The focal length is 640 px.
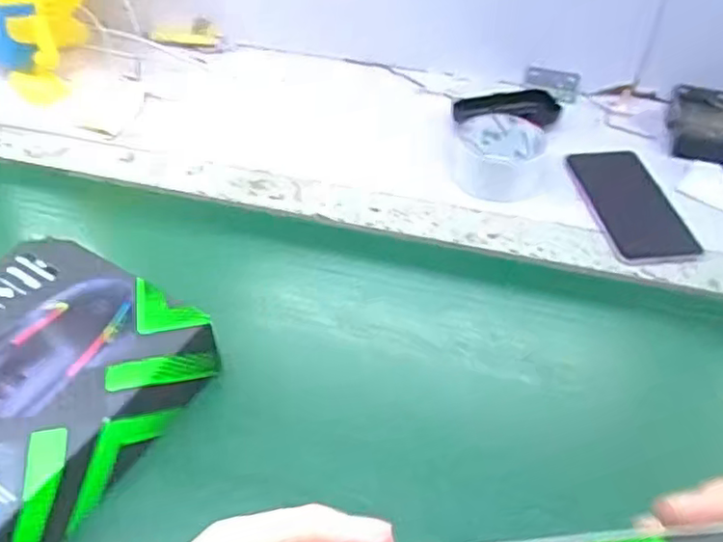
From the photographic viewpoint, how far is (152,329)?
41.2 centimetres

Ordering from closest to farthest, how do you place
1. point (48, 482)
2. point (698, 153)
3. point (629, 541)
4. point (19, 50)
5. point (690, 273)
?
point (629, 541) → point (48, 482) → point (690, 273) → point (698, 153) → point (19, 50)

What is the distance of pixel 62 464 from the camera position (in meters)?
0.350

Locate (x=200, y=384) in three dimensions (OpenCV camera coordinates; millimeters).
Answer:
(-111, 78, 443)

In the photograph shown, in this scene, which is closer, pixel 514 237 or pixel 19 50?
pixel 514 237

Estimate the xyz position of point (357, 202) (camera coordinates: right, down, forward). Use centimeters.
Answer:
(-0.4, -6.3, 58.5)

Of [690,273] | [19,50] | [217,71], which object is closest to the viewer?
[690,273]

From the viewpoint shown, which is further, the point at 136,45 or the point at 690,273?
the point at 136,45

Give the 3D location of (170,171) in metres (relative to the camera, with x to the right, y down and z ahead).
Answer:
(-0.185, -0.096, 0.618)

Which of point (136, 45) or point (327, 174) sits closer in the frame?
point (327, 174)

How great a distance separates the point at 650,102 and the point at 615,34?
0.277ft

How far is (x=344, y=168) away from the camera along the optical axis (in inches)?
25.22

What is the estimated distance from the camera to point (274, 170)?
633mm

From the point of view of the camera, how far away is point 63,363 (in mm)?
395

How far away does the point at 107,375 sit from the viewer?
38.7 centimetres

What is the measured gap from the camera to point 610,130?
67.1 cm

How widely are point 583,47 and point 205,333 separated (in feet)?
1.731

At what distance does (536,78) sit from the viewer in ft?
2.358

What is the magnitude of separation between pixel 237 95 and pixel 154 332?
1.242 ft

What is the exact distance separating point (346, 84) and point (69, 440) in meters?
0.496

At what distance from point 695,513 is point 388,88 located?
23.21 inches

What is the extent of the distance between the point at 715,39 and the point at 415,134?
68.1 centimetres

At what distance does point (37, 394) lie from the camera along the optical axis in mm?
381
